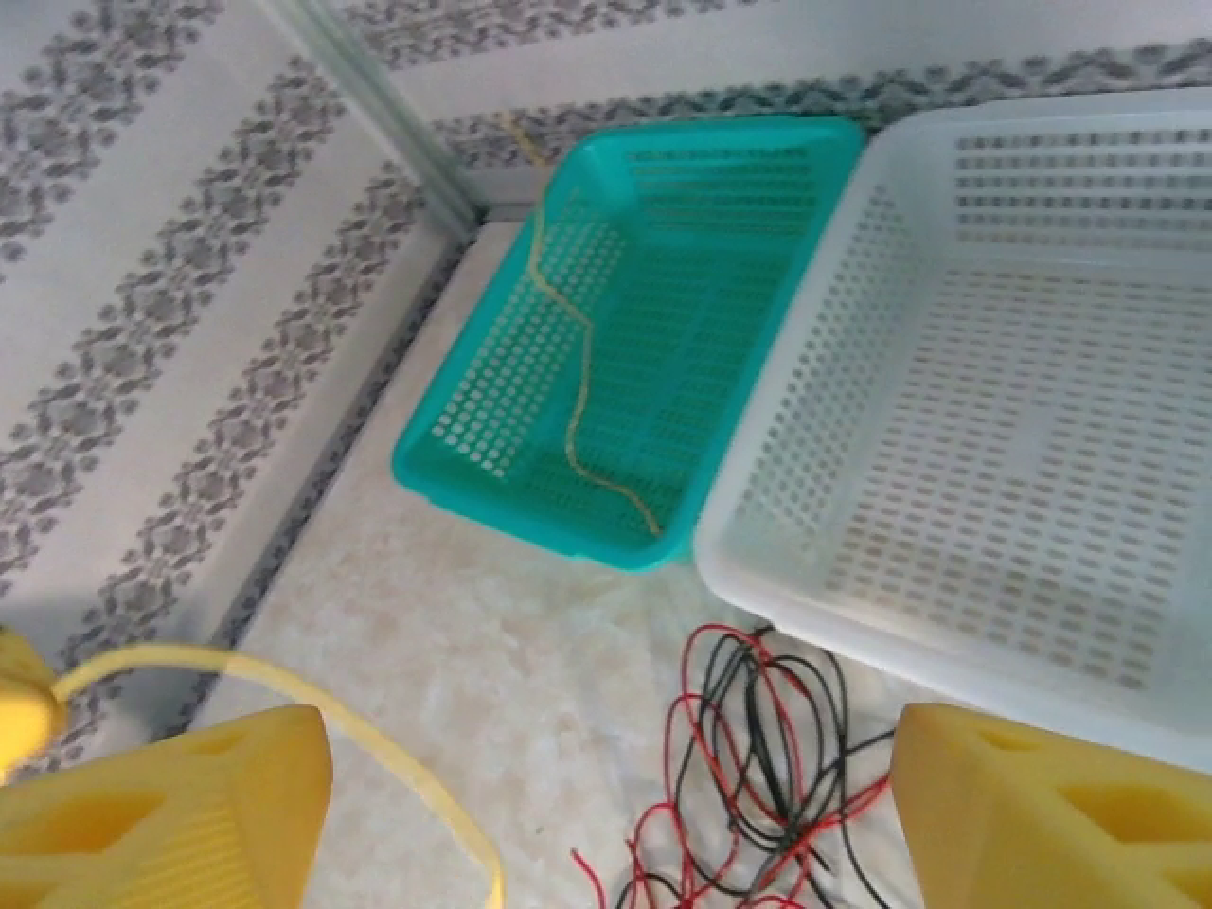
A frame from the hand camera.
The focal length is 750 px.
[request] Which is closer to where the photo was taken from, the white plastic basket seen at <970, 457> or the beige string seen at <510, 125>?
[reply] Going with the white plastic basket.
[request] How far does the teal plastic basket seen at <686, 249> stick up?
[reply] It's 10.7 cm tall.
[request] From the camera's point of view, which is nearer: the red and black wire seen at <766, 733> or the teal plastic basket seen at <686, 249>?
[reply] Closer: the red and black wire
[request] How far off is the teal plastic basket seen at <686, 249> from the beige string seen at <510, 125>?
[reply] Straight line: 23.9 cm.
